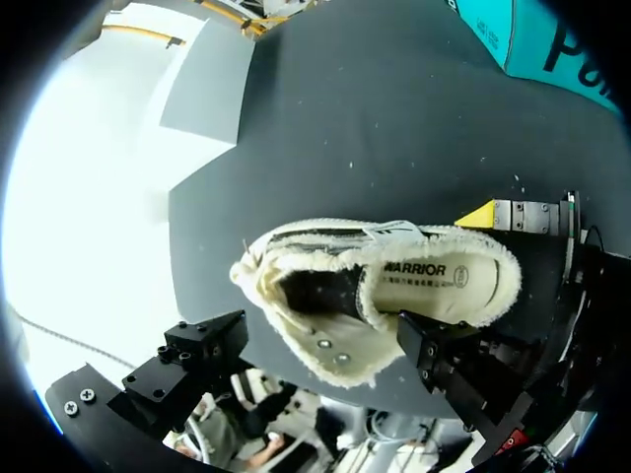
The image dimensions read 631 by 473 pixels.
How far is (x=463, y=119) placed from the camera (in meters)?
0.135

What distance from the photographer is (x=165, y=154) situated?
0.846 feet

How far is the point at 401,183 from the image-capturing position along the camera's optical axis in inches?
6.93

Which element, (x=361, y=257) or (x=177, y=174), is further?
(x=177, y=174)

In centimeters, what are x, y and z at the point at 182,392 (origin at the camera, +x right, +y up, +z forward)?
(-4.6, -4.9, 4.3)

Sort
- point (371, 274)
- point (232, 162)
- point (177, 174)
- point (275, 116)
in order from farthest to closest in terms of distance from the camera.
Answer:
1. point (177, 174)
2. point (232, 162)
3. point (275, 116)
4. point (371, 274)

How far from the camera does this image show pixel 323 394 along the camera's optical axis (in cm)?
23.4

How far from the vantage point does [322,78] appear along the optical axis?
0.210 m

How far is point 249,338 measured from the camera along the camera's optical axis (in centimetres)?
30.5

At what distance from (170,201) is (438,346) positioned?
25.85 inches

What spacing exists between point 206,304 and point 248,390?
5.747 ft

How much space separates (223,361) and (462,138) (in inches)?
9.24

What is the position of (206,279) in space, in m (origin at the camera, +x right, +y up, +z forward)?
(-0.229, -0.074, 0.366)

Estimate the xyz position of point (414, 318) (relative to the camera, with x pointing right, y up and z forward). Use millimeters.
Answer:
(44, -36, 87)

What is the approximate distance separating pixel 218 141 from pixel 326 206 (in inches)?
8.34

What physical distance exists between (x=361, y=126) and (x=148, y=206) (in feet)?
4.701

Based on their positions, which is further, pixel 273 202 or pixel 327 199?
pixel 273 202

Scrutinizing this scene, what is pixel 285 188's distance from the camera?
0.246 m

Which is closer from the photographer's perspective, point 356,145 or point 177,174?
point 356,145

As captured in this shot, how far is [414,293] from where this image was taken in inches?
6.01

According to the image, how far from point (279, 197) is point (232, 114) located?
0.189 metres

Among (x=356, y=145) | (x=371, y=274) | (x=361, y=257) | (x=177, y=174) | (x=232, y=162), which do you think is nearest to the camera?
(x=361, y=257)

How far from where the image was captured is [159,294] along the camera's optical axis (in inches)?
41.47
